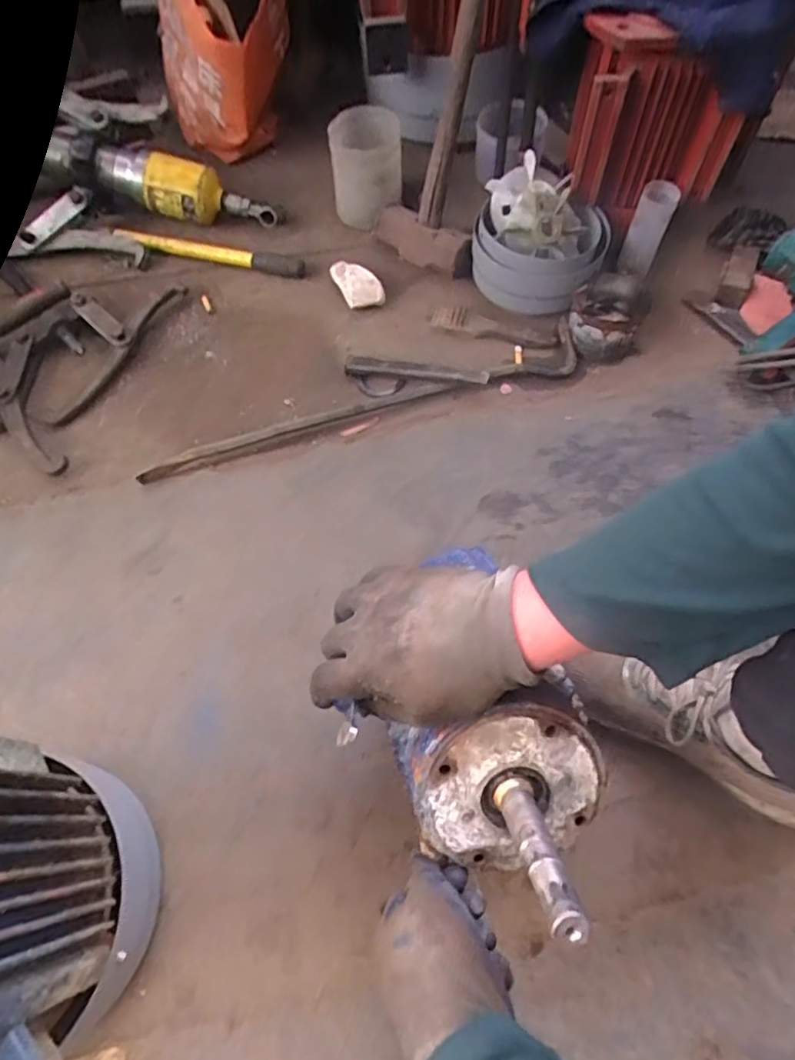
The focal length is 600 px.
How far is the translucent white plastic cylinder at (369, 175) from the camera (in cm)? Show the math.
Edge pixels: (354, 106), (369, 230)
Physical span: about 20.0 cm
Span in the image = sqrt((369 - 354)^2 + (230 - 106)^2) = 125 px
Distance = focal length * physical span / span in the image = 600 * 20.0 / 125 = 96.0 cm
